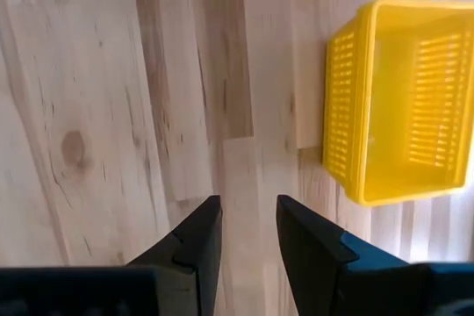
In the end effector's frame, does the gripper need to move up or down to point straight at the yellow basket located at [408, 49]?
Up.
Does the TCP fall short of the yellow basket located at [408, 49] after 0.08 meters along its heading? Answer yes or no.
Yes.
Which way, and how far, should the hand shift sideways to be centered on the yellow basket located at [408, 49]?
167 millimeters to the right.
